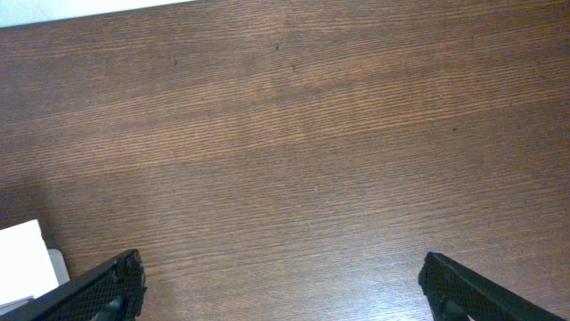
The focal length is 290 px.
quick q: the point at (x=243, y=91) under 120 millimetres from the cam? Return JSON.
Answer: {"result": false}
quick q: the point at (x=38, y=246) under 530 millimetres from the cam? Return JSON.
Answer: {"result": true}
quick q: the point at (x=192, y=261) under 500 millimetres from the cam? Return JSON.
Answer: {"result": true}
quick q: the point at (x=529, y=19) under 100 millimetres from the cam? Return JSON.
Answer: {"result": false}
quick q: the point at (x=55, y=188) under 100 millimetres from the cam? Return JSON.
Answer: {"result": false}
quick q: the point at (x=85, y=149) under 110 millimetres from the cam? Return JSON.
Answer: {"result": false}
